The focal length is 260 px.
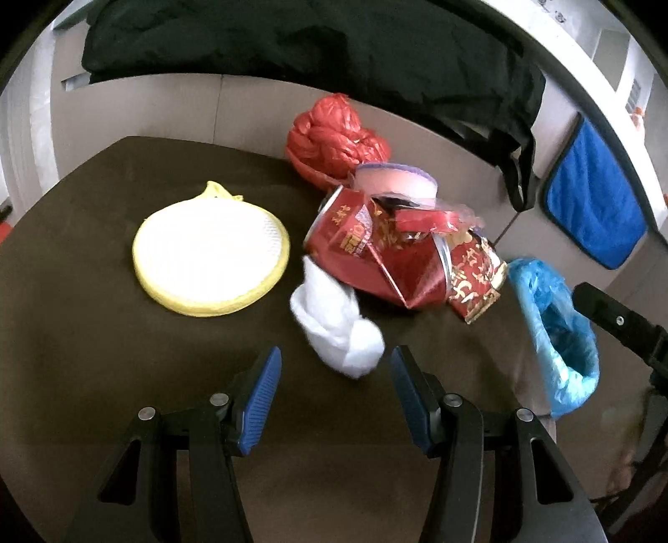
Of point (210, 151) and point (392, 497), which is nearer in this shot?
point (392, 497)

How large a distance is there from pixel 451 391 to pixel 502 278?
0.121 m

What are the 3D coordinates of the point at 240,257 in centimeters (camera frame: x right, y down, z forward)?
(-5.8, -1.5, 14.8)

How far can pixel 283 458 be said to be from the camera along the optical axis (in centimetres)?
9.9

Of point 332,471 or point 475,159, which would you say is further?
point 475,159

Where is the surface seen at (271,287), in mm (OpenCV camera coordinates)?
(-38, 3, 150)

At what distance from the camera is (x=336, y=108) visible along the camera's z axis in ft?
0.675

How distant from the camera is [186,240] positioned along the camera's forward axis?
0.142m

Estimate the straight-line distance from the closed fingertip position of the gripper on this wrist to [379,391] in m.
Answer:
0.039

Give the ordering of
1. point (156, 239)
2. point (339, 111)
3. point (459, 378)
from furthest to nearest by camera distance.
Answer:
point (339, 111)
point (459, 378)
point (156, 239)

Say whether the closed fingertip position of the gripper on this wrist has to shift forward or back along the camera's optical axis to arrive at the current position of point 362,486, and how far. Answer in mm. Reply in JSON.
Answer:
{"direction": "back", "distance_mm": 32}

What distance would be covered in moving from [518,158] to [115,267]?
419mm

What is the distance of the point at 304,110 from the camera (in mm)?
251

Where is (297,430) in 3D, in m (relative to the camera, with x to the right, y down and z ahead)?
(-0.019, 0.073, 0.111)

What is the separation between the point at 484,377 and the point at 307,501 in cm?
15.5

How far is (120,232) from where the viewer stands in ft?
0.478

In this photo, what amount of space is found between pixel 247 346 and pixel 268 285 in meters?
0.038

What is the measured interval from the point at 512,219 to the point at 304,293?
34.3 centimetres

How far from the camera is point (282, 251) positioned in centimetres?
16.2

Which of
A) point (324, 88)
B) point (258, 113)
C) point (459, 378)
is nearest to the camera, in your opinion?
point (459, 378)

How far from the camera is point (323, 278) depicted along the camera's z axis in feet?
0.494

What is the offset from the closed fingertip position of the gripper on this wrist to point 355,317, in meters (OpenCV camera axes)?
(0.011, -0.015, 0.011)

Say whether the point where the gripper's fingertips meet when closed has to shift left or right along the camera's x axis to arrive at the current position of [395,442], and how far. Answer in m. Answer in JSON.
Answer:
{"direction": "right", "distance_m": 0.033}

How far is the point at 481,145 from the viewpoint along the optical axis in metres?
0.253

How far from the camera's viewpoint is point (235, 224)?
6.48 inches

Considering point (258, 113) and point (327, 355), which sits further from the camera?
point (258, 113)

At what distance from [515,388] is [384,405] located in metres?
0.136
